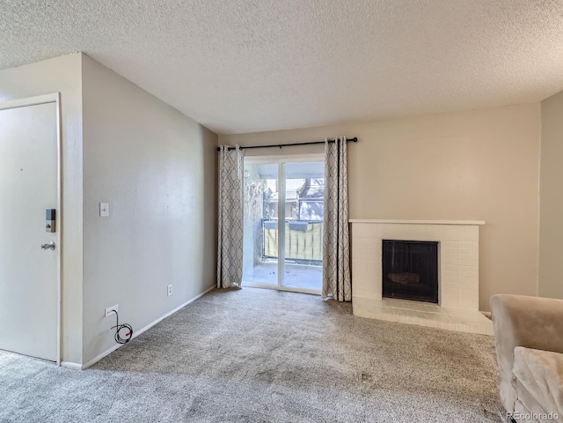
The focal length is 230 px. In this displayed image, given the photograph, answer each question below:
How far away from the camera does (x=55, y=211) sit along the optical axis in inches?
71.1

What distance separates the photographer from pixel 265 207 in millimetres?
3697

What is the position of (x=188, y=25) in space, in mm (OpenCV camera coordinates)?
(-585, -1173, 1464)

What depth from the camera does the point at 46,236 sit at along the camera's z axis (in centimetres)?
185

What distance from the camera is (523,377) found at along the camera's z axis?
1.17 m

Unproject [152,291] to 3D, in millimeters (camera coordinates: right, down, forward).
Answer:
(-1358, 839, 2445)

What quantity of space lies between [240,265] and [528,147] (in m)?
3.84

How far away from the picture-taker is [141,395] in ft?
4.98

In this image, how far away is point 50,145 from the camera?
72.3 inches

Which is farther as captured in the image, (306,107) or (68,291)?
(306,107)

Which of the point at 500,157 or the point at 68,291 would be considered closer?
the point at 68,291

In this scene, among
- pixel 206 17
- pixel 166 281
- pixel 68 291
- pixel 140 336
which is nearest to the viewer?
pixel 206 17

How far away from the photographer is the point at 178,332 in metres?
2.30

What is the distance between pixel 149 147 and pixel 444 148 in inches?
133

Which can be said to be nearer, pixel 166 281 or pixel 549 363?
pixel 549 363

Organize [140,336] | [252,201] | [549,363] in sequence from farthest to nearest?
[252,201], [140,336], [549,363]

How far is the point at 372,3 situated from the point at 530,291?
3.33 meters

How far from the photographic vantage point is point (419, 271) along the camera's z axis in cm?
293

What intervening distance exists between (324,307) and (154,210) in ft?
7.51

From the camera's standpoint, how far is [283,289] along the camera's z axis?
351 cm

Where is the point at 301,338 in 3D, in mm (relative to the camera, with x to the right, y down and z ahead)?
(189, 1212, 2213)

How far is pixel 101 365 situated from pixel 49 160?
1.66 metres

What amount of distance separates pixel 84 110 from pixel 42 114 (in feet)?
1.38
